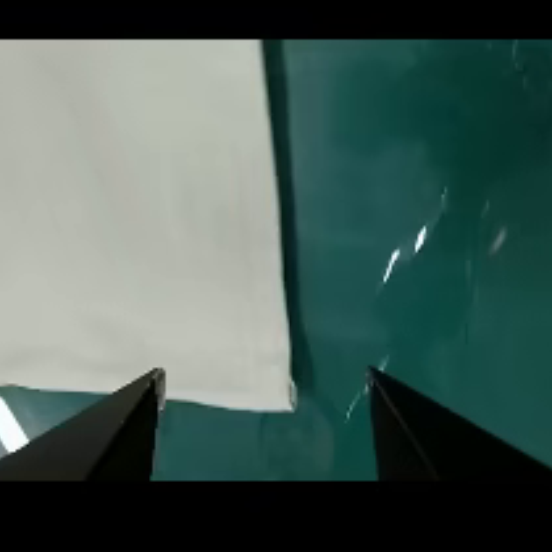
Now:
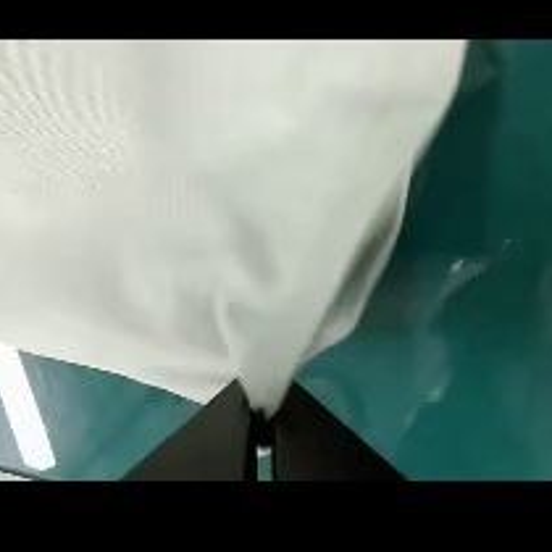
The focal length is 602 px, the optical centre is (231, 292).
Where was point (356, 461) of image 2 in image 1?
on the gripper
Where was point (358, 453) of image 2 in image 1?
on the gripper
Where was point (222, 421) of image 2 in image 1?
on the gripper
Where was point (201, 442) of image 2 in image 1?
on the gripper
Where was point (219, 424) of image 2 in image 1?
on the gripper
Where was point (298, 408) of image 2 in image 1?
on the gripper
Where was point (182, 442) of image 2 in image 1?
on the gripper
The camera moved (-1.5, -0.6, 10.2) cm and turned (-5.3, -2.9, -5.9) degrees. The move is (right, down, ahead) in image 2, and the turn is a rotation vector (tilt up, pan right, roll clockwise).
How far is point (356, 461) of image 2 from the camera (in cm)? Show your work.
In image 1: it moves with the camera, so can't triangulate
Estimated depth ≈ 11.3 cm
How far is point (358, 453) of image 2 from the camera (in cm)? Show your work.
In image 1: it moves with the camera, so can't triangulate
Estimated depth ≈ 11.6 cm
